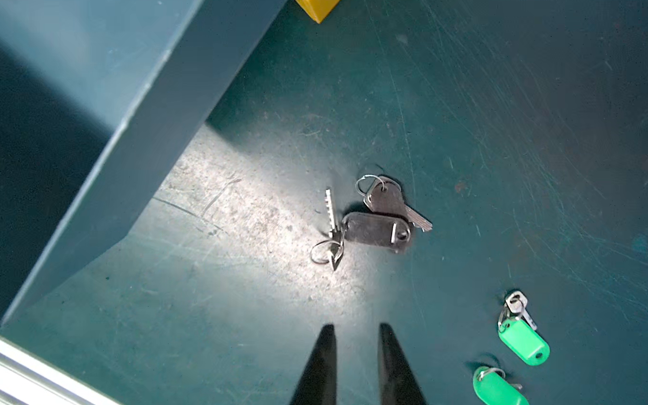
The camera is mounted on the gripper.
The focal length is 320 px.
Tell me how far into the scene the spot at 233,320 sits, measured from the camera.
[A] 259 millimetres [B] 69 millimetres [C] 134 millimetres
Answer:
[A] 259 millimetres
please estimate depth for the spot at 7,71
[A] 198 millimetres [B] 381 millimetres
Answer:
[A] 198 millimetres
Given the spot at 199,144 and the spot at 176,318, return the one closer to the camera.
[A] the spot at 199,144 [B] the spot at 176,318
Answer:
[A] the spot at 199,144
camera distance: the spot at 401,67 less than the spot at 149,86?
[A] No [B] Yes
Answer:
[A] No
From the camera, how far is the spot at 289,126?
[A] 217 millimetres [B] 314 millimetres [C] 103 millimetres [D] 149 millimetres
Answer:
[A] 217 millimetres
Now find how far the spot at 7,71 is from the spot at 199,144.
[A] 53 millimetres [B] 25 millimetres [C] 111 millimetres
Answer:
[C] 111 millimetres
